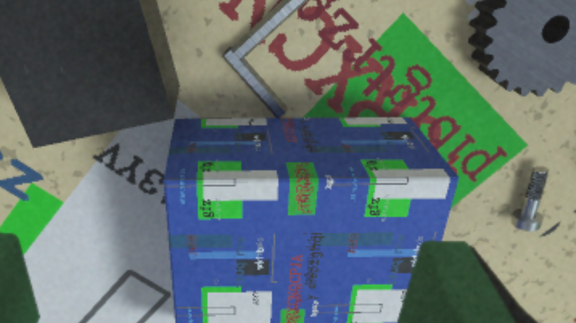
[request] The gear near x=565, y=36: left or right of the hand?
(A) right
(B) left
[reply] A
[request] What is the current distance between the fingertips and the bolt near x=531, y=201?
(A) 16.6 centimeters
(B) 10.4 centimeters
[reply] A
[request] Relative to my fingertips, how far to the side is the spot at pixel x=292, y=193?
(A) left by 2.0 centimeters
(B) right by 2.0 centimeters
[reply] B
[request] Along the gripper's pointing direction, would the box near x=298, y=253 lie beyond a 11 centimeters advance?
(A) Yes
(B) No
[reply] B
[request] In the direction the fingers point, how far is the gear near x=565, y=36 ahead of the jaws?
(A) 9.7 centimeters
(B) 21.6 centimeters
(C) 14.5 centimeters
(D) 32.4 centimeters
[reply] A
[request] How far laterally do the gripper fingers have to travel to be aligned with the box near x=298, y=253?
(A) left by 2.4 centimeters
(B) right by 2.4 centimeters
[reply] B
